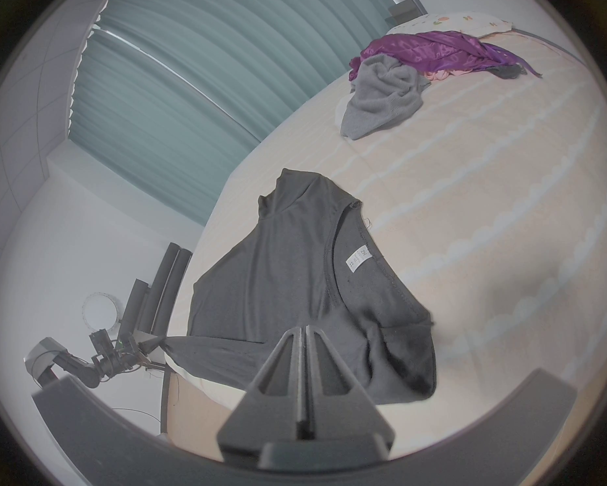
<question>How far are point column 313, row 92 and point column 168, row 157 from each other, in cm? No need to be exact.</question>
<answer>167 centimetres</answer>
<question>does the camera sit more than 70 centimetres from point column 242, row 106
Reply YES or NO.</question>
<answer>YES</answer>
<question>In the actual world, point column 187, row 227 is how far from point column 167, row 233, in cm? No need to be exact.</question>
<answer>31 centimetres</answer>
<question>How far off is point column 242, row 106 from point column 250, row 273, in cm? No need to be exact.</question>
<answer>154 centimetres</answer>
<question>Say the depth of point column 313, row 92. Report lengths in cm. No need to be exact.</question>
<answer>109 centimetres</answer>
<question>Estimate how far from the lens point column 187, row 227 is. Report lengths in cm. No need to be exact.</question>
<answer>221 centimetres</answer>
